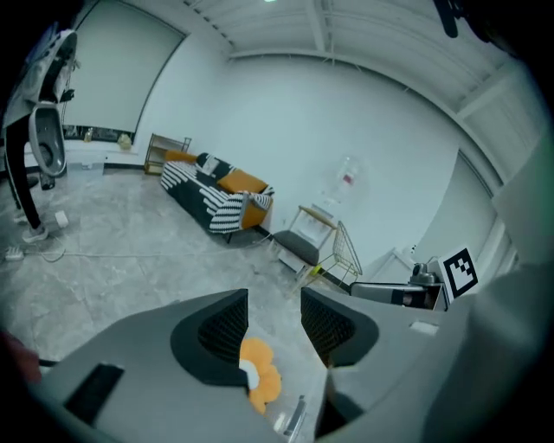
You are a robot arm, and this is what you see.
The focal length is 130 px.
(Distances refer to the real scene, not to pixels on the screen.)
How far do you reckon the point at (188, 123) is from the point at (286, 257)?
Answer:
roughly 2.95 m
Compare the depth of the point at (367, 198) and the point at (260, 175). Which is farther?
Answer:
the point at (260, 175)
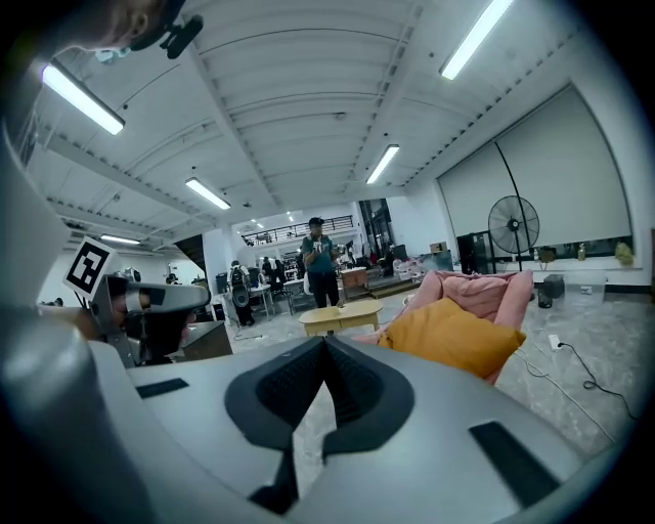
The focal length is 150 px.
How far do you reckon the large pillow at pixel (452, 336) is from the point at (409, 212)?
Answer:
roughly 4.87 m
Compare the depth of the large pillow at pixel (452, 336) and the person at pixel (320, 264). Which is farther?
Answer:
the person
